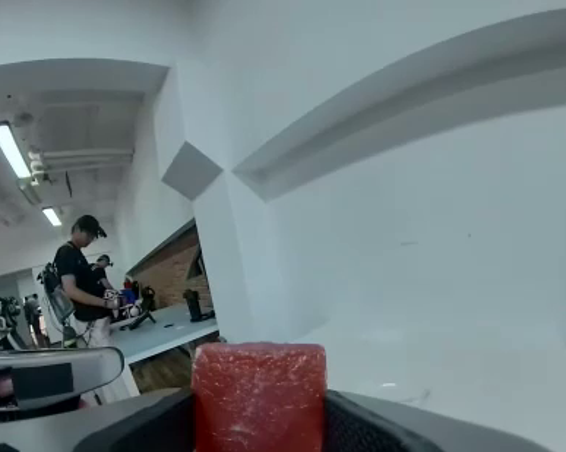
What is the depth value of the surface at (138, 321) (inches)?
54.6
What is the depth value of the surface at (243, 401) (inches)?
3.1
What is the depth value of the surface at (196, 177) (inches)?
41.8
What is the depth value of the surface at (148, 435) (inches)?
1.8
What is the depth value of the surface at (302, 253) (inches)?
36.5
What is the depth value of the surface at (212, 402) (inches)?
3.0
